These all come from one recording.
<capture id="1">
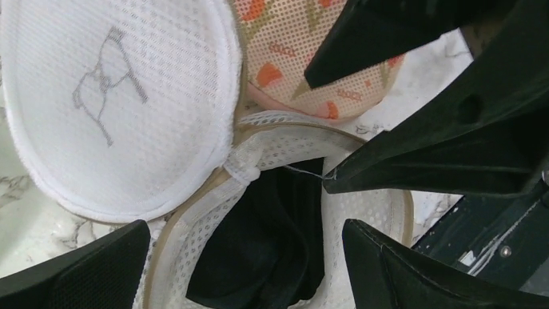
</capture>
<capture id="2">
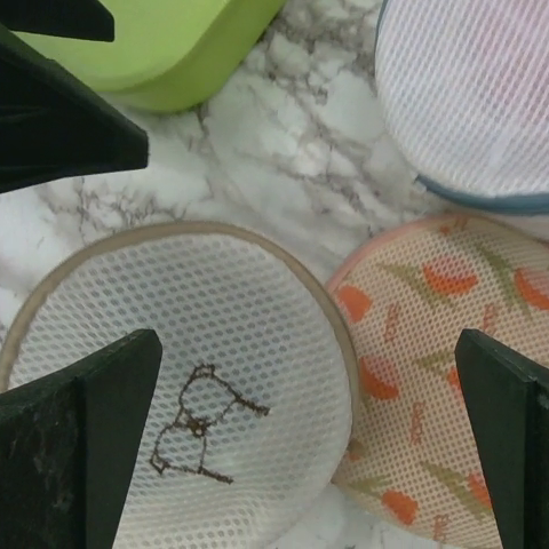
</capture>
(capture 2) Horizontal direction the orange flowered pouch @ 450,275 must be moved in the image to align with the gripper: left.
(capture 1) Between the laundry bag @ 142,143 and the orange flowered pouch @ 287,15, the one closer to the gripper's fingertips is the laundry bag.
